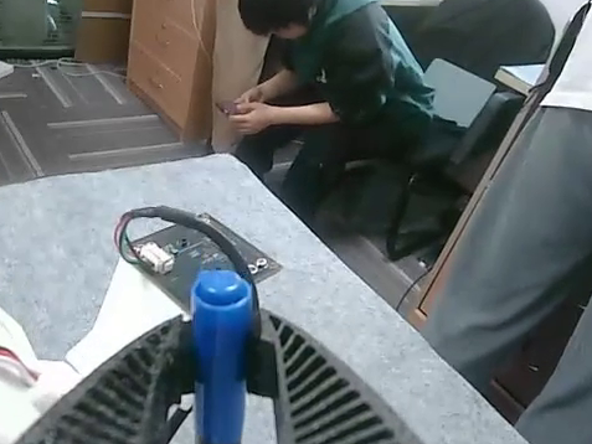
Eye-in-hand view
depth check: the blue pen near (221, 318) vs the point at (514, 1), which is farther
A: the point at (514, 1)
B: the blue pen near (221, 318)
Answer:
A
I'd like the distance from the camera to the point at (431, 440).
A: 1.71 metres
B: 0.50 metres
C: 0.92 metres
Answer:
B
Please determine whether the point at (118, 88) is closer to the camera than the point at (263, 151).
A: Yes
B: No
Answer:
B
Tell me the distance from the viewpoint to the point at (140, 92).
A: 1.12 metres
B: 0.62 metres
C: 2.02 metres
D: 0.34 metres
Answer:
C
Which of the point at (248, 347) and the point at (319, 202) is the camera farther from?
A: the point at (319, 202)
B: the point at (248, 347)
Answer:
A
